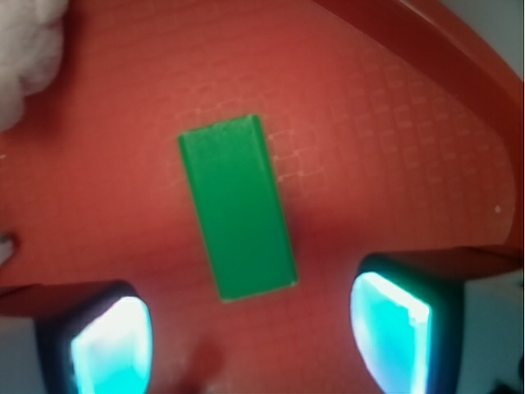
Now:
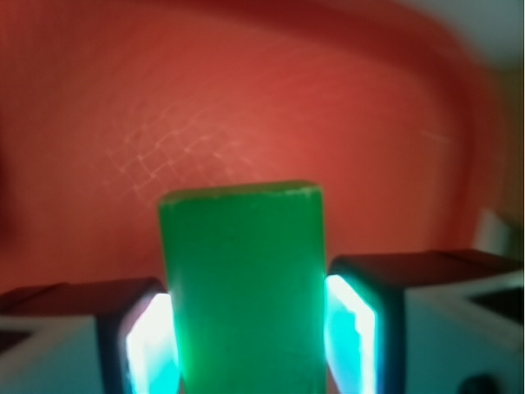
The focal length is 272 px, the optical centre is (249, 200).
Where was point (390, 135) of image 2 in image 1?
[449, 177]
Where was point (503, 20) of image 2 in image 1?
out of view
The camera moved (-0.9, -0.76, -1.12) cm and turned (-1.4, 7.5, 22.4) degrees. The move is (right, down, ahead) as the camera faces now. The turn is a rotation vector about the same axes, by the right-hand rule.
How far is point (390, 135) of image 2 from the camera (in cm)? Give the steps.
In image 1: (449, 177)
Lens distortion: too large to triangulate
Depth ~ 11.5 cm
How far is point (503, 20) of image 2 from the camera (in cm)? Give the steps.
In image 1: out of view, so can't triangulate
Depth ~ 9.5 cm
